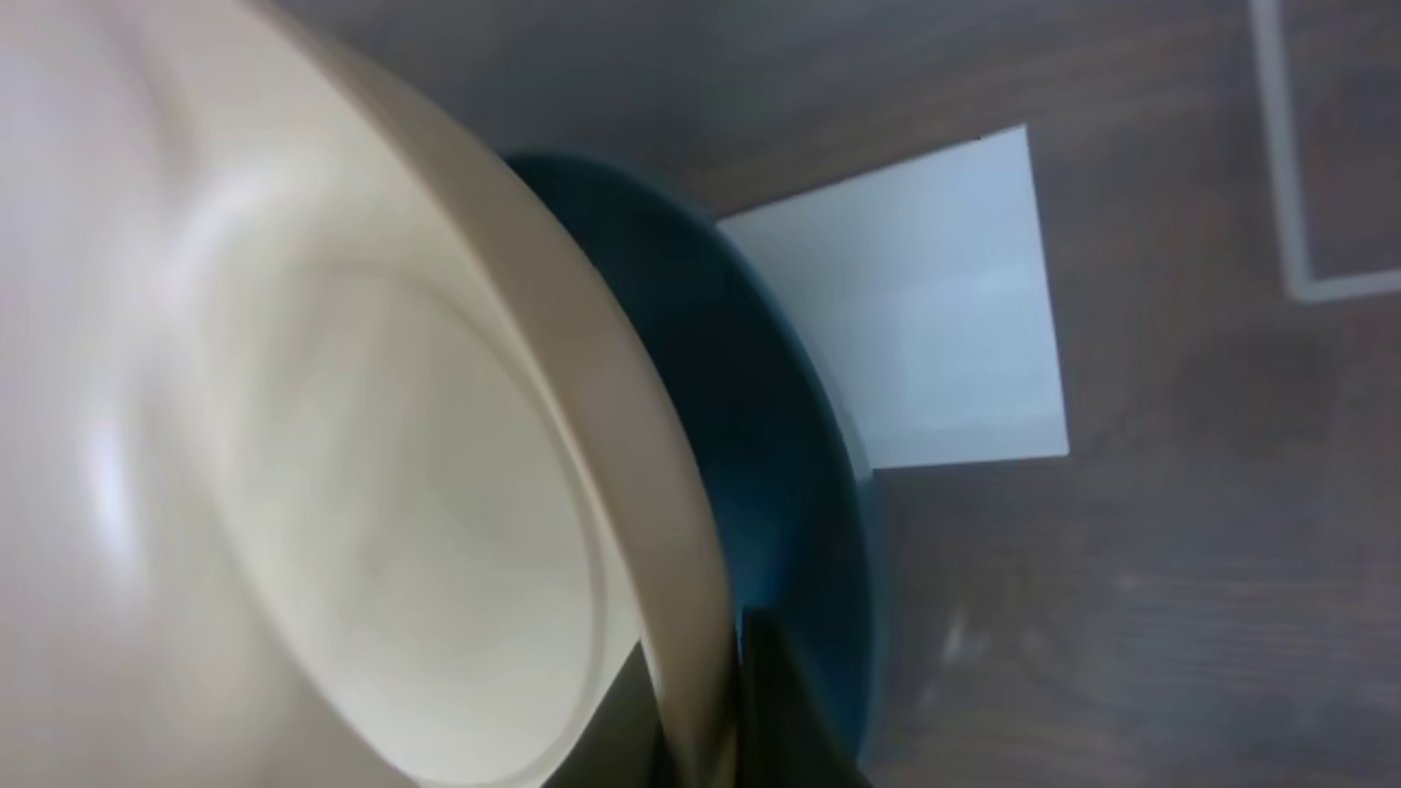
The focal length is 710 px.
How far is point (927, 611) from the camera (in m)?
0.169
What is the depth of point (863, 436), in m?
0.178
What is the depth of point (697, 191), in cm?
20.6
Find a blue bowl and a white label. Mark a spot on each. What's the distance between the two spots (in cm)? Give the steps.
Blue bowl: at (793, 438), depth ~ 17.6 cm
White label: at (920, 307), depth ~ 17.0 cm
Offset in the image plane ~ 4.4 cm
Depth offset = 17.6 - 17.0 = 0.6 cm
Straight-line distance = sqrt(offset in the image plane**2 + depth offset**2) = sqrt(4.4**2 + 0.6**2) = 4.4 cm
